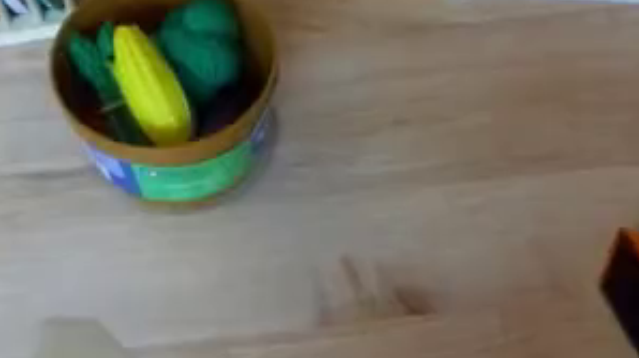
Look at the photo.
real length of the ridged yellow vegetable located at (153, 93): 7.9 centimeters
